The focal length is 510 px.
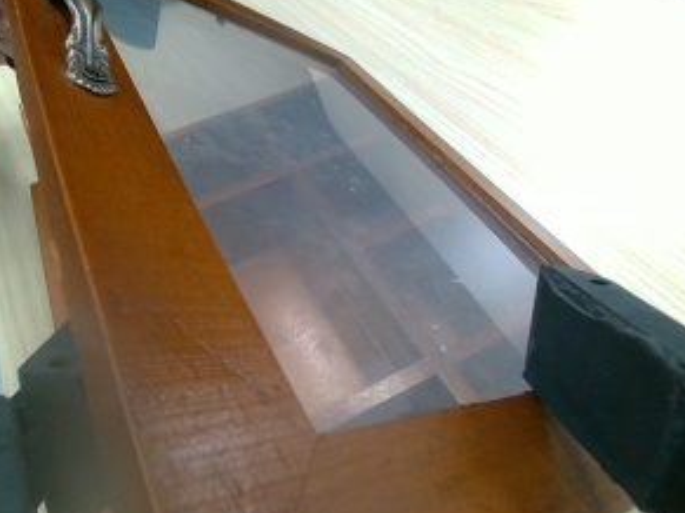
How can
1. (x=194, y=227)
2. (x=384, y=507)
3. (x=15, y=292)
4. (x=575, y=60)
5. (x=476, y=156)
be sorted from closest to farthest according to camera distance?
(x=384, y=507) → (x=194, y=227) → (x=15, y=292) → (x=476, y=156) → (x=575, y=60)

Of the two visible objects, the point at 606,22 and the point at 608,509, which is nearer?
the point at 608,509

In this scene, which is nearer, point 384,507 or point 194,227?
point 384,507

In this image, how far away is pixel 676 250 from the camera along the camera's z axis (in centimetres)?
28.6

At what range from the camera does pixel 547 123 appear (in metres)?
0.363

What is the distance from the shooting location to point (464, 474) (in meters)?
0.076

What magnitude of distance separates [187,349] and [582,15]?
503 mm

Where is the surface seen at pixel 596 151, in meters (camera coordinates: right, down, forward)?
(0.162, -0.067, 0.341)

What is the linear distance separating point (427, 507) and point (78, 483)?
0.047 m

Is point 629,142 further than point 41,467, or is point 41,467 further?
point 629,142

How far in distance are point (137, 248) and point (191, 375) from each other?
0.93 inches

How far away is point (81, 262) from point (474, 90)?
14.66 inches

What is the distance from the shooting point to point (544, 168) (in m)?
0.333

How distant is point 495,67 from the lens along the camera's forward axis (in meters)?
0.413

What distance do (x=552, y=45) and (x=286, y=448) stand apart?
0.450m

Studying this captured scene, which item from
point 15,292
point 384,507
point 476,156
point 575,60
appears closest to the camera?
point 384,507

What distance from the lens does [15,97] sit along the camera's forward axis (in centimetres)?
42.6

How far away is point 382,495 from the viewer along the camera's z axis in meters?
0.065

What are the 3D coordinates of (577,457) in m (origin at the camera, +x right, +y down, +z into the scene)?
(0.042, 0.037, 0.095)

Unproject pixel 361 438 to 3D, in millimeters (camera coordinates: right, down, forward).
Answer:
(2, 25, 70)

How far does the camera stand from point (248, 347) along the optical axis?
0.072 metres

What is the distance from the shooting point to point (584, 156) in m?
0.339

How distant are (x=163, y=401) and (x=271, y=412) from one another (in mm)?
14
